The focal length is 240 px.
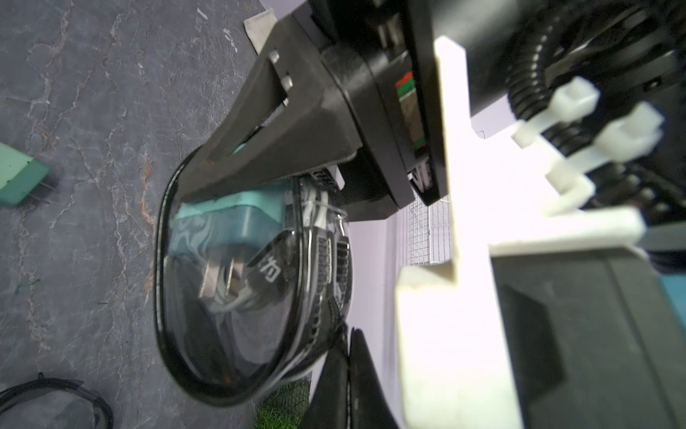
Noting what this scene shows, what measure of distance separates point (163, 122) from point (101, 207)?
13.2cm

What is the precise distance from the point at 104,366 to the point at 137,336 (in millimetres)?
35

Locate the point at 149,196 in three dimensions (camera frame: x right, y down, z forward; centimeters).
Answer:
(-26.0, -1.5, 32.0)

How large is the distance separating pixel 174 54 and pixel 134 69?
0.069 m

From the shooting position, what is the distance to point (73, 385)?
248 mm

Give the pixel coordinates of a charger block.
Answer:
(238, 218)

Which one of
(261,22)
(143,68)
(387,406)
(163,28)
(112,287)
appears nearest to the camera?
(387,406)

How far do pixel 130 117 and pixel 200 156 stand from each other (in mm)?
312

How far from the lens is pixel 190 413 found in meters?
0.344

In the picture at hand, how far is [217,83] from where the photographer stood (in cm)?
42.2

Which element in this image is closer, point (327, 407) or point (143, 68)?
point (327, 407)

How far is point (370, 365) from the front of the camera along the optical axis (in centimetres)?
7.7

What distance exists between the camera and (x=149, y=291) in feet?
1.025

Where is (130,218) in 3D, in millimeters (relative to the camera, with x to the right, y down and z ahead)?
(-269, 12, 301)

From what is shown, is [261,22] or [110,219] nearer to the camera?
[110,219]

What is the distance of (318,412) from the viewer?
0.061 m

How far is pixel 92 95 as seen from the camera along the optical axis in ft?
0.912

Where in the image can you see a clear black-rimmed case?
(222, 297)

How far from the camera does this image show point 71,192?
0.257 metres
